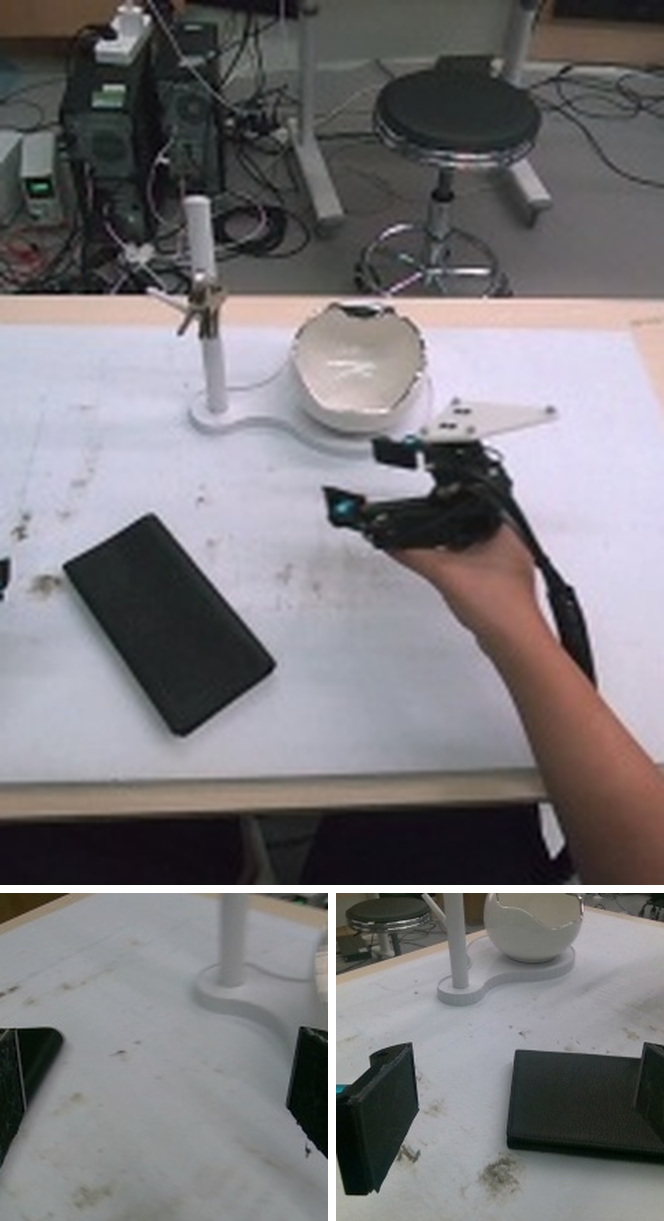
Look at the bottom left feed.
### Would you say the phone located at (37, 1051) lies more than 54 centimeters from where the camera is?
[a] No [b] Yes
[a]

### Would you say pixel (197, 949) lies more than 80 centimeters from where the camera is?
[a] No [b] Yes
[a]

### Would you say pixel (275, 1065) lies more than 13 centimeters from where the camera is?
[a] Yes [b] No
[a]

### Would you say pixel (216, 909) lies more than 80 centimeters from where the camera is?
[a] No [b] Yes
[a]

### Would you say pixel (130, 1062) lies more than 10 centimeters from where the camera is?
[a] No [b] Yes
[b]

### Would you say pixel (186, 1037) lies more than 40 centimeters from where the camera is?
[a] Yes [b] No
[b]

